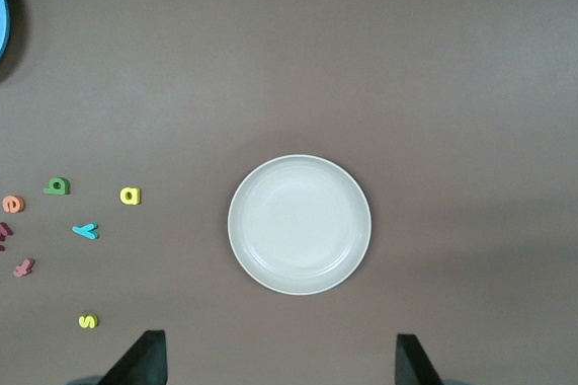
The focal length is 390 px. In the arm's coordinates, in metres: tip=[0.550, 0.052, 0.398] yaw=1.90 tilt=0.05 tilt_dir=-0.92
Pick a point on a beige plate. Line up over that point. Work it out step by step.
Beige plate: at (298, 223)
Where the gripper would land: (311, 204)
Gap right in the image ≈ -0.021 m
Gap up in the image ≈ -0.027 m
Image right, in the arm's axes = (cos(yaw), sin(yaw)) = (cos(1.90), sin(1.90)) = (-0.323, 0.946)
Image up, in the arm's axes = (-sin(yaw), cos(yaw)) = (-0.946, -0.323)
Move = gap right * image right + gap up * image up = -0.021 * (-0.323, 0.946) + (-0.027) * (-0.946, -0.323) = (0.032, -0.011) m
Target = tip + move = (0.550, 0.052) + (0.032, -0.011) = (0.582, 0.041) m
Distance to move = sqrt(0.032^2 + (-0.011)^2) = 0.034 m
Lined up before moving (within 0.02 m)? 0.034 >= 0.02, so no
